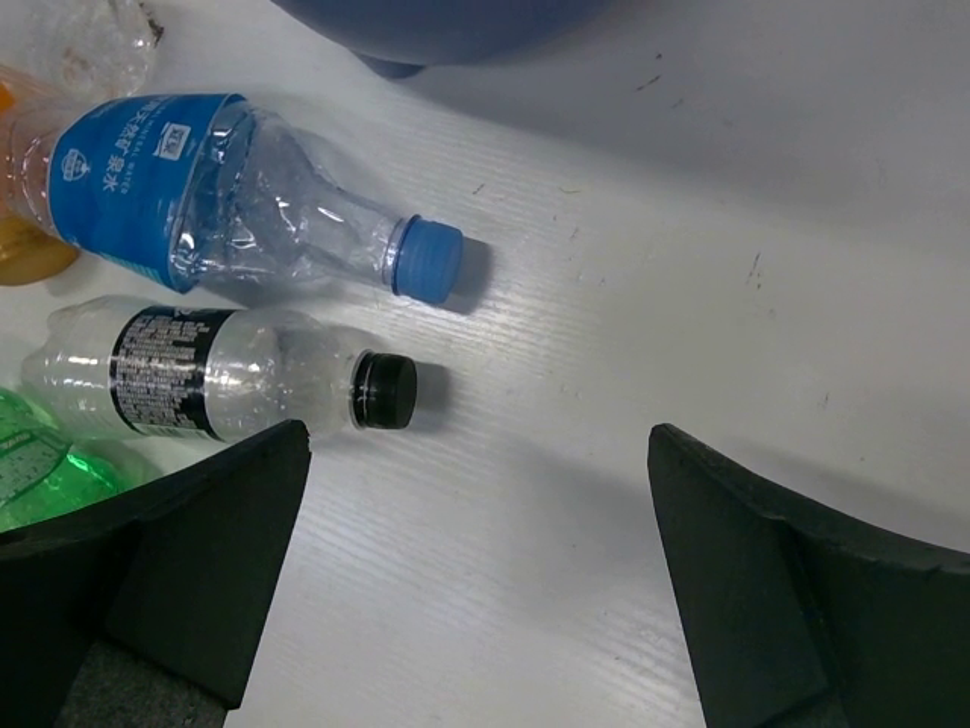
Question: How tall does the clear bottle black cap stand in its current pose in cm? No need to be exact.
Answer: 4

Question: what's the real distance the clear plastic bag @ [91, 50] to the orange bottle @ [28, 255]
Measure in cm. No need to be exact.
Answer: 11

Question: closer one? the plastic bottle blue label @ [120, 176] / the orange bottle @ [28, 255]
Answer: plastic bottle blue label

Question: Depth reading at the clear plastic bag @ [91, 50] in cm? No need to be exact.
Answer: 31

